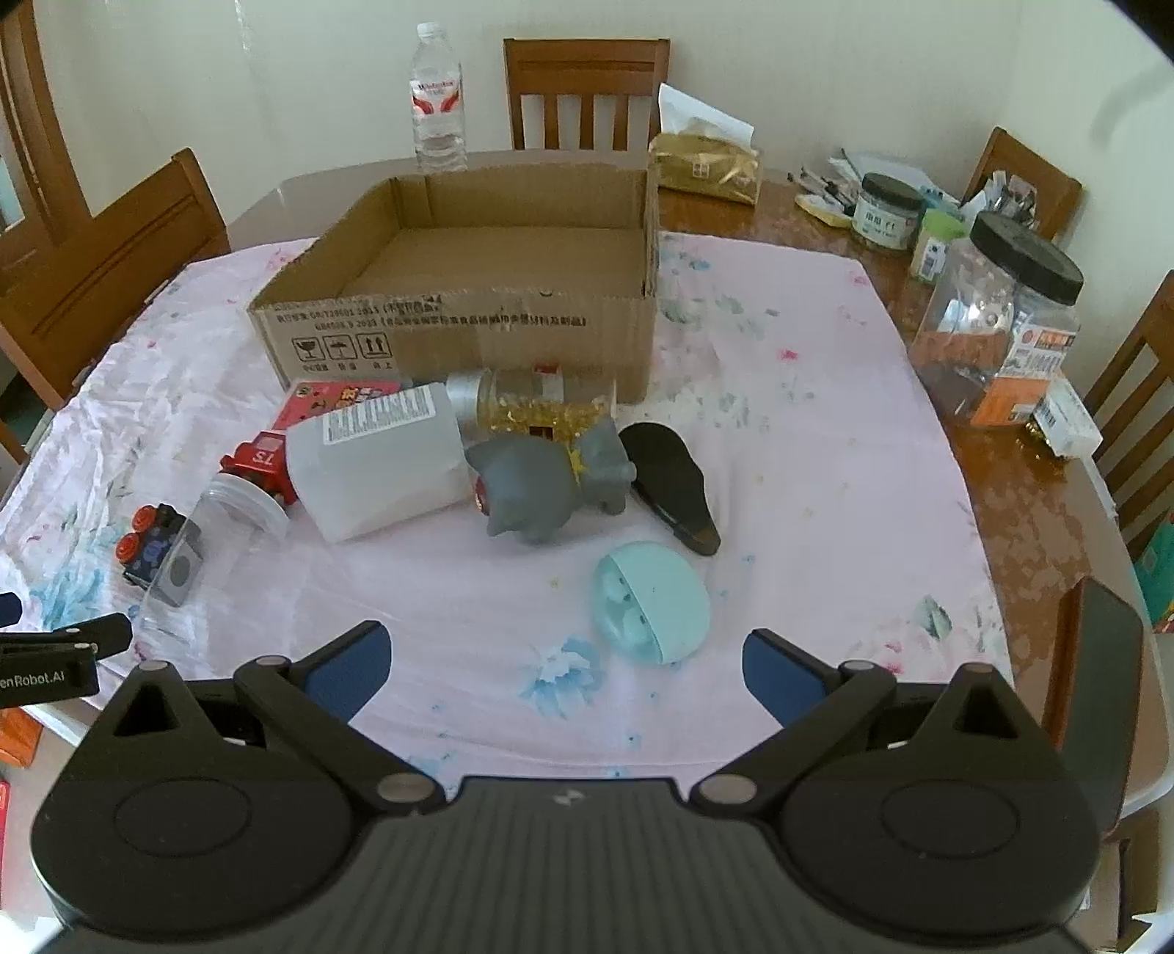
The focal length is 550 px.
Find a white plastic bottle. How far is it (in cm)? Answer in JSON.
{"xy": [438, 97], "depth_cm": 47.3}
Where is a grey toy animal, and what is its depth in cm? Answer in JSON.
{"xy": [532, 492], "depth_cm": 24.8}
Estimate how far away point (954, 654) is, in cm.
22.4
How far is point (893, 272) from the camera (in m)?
0.457
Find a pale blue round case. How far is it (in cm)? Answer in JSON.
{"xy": [650, 604], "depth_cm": 22.8}
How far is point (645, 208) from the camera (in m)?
0.443
